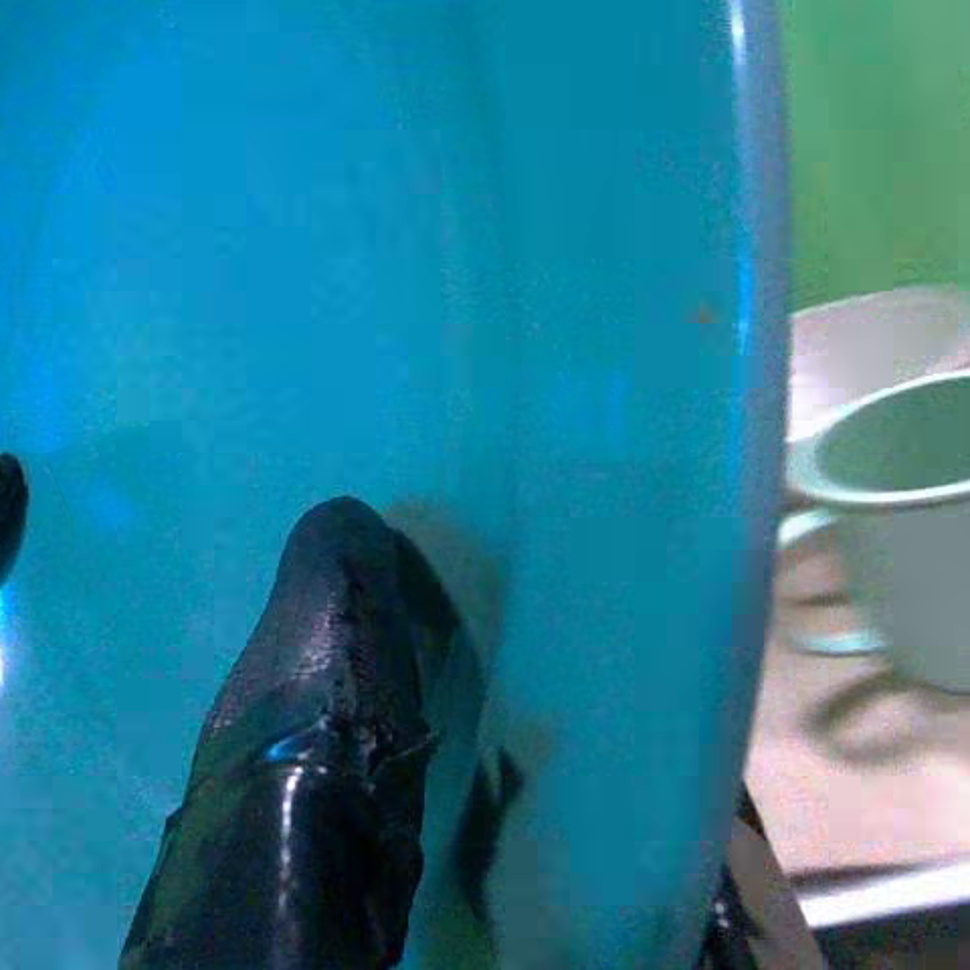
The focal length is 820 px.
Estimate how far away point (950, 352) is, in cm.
34.6
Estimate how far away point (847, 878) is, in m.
0.23
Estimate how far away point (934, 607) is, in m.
0.25
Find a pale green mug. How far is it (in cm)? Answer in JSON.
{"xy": [944, 500], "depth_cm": 23.0}
